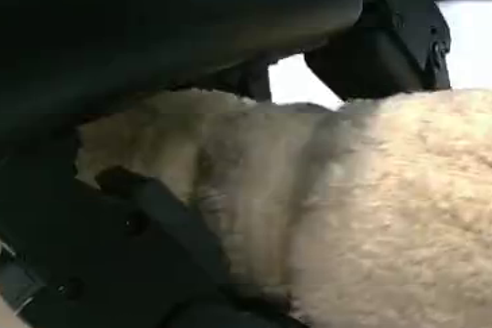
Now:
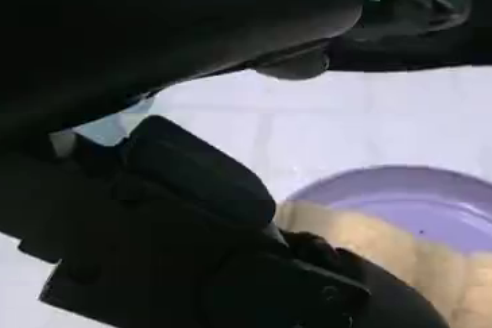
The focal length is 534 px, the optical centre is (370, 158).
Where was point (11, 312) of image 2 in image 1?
out of view
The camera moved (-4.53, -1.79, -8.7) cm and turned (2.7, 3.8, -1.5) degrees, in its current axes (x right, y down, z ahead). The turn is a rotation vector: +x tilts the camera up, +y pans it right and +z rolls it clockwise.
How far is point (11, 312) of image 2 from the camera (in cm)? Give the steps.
Same point in image 1: out of view, so can't triangulate
Estimated depth ≈ 27.3 cm
